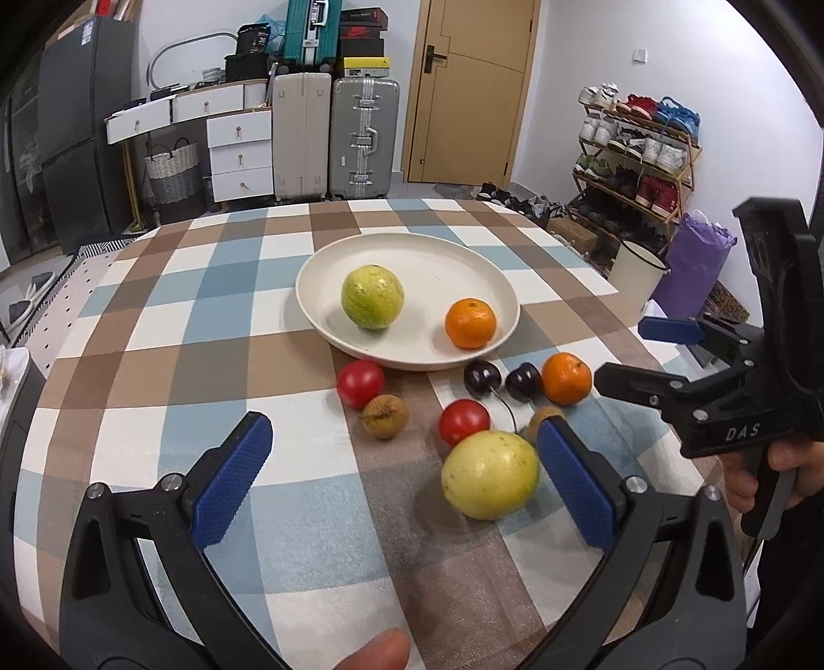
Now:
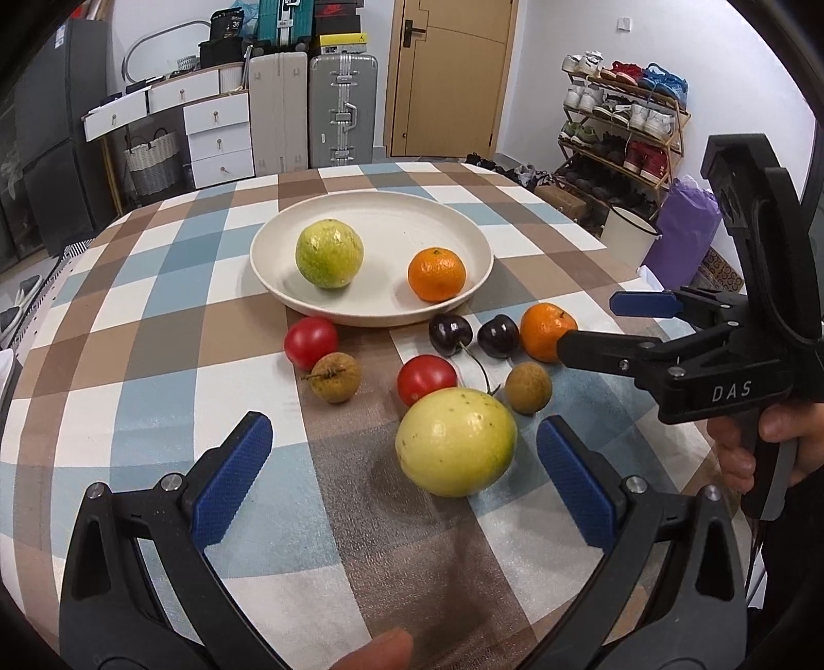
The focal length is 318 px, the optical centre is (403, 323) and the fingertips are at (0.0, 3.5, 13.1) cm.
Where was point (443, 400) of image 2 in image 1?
[485, 442]
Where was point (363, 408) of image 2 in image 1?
[406, 443]
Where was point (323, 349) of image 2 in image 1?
[373, 390]
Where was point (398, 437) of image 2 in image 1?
[445, 471]
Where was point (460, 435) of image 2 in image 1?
[500, 470]
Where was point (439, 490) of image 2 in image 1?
[477, 514]
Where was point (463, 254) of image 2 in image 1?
[493, 304]
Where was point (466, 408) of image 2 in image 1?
[504, 449]
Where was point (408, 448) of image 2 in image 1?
[455, 481]
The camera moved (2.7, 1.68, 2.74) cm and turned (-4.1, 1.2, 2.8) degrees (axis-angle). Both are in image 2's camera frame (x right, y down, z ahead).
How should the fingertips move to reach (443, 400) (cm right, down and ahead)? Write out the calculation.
In image 1: (485, 442)
Lens distortion: too large to triangulate
Depth ~ 14.0 cm
Right of the camera = (x - centre x) * depth / focal length = (443 - 403) * 14.0 / 318 = 1.8 cm
Down from the camera = (y - centre y) * depth / focal length = (400 - 323) * 14.0 / 318 = 3.4 cm
Offset = (right, down, depth) - fingertips = (1.8, 3.4, 14.0) - (0.0, 3.5, 13.1) = (1.8, -0.1, 0.9) cm
Between the fingers? maybe
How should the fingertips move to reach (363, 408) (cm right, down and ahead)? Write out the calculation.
In image 1: (406, 443)
Lens distortion: small
Corrected for the turn = (406, 443) rotated by (4.1, -1.2, -2.8) degrees = (405, 418)
Shift in x = 405 - 363 = 42 px
Pixels from centre = 405 - 403 = 2 px
Depth = (focal length * move right - pixels from centre * move ahead) / shift = (318 * 2.7 - 2 * 2.74) / 42 = (858.6 - 5.48) / 42 = 853.12 / 42 = 20.3 cm
Right of the camera ~ -2.6 cm
Down from the camera ~ 5.6 cm
Offset = (right, down, depth) - fingertips = (-2.6, 5.6, 20.3) - (0.0, 3.5, 13.1) = (-2.6, 2.1, 7.2) cm
Between the fingers? no
